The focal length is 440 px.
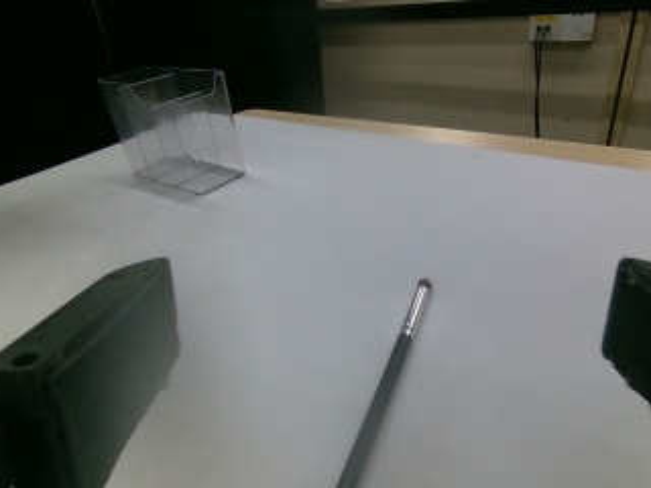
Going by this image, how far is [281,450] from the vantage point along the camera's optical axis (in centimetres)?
18.5

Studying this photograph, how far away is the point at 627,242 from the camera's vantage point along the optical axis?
0.880 feet

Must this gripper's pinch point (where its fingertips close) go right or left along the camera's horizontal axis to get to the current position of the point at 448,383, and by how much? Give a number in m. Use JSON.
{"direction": "right", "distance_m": 0.042}

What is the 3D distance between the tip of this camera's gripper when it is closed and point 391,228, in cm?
21.6

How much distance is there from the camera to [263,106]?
4.152 ft

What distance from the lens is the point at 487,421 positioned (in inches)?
7.11

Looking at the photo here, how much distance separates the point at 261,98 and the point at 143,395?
4.126ft

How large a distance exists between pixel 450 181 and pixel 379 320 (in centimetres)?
18.2

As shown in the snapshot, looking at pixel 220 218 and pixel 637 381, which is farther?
pixel 220 218

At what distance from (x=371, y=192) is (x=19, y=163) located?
0.700m

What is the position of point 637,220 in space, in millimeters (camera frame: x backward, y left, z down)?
(-287, -212, -16)

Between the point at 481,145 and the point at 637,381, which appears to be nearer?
the point at 637,381

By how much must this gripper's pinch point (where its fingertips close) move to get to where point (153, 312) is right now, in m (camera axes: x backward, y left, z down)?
(0.031, 0.046, 0.006)

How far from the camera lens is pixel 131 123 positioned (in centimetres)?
43.2

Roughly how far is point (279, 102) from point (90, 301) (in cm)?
132.2

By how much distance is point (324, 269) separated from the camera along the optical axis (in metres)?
0.292

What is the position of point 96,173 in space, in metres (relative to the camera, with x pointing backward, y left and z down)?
(-0.518, 0.261, -0.080)

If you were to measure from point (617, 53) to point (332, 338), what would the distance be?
139.5 cm

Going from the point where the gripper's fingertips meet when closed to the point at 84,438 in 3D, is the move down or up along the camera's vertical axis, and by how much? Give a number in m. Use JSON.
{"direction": "down", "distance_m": 0.021}

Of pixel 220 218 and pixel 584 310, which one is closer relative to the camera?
pixel 584 310

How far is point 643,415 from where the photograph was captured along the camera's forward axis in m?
0.171

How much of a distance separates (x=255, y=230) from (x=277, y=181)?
0.294 feet

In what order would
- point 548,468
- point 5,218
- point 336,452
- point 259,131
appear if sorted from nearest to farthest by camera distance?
point 548,468 < point 336,452 < point 5,218 < point 259,131

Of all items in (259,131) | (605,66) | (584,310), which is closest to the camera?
(584,310)

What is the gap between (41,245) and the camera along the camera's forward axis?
379mm

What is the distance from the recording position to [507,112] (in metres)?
1.448

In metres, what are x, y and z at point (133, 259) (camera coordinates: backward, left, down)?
(-0.338, 0.143, 0.011)
